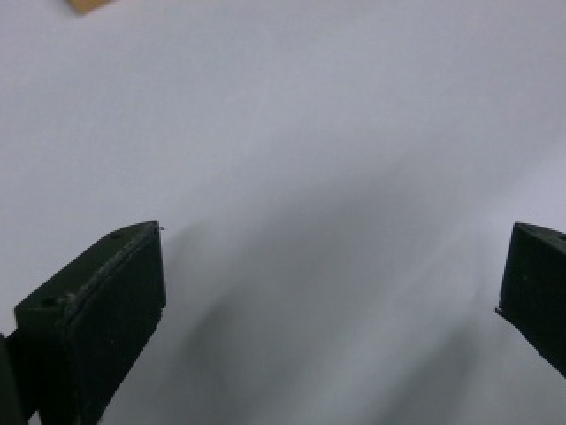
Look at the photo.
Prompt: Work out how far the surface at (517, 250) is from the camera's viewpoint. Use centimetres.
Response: 8.5

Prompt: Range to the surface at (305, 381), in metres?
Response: 0.106

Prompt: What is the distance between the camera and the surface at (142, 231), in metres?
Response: 0.085

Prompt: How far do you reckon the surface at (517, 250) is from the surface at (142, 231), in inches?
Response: 3.3

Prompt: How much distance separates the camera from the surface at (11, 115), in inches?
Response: 6.1

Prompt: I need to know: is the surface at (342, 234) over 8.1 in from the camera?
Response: No

